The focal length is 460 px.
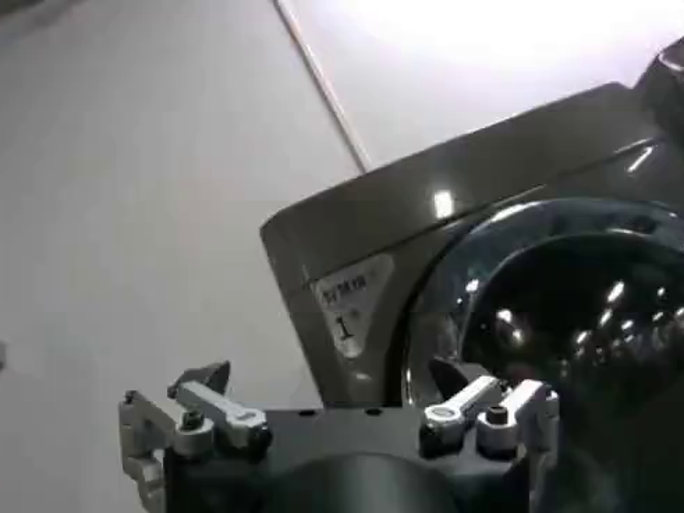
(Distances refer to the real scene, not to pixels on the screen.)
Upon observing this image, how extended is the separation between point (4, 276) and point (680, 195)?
5.969 ft

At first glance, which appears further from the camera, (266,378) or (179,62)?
(179,62)

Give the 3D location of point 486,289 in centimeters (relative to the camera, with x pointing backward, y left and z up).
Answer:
(-63.1, -19.3, -4.4)

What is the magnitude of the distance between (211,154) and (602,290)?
141.5 centimetres

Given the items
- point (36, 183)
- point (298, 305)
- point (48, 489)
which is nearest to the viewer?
point (298, 305)

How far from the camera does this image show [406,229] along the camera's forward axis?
2.269ft

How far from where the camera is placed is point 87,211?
1587 mm

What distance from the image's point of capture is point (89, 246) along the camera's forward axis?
1522mm

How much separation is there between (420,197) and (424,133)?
105.8 cm

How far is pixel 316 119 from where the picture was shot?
5.756 ft

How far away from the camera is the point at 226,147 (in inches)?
67.31

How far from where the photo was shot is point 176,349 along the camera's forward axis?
136.3 cm

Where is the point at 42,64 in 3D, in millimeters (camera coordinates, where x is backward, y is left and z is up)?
(-1935, 1330, 851)

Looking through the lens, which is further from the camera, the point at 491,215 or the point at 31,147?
the point at 31,147

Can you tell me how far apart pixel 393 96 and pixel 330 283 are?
1306 millimetres

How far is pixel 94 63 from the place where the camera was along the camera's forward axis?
1928 mm

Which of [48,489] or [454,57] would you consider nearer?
[48,489]

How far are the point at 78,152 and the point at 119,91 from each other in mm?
330

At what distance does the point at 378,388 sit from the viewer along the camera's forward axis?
605 mm

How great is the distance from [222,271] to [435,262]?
0.972m

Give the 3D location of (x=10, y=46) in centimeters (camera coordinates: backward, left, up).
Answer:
(-199.3, 152.5, 96.5)

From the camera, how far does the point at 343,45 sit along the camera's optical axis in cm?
191.2

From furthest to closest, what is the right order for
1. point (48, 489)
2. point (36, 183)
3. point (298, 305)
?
point (36, 183) → point (48, 489) → point (298, 305)
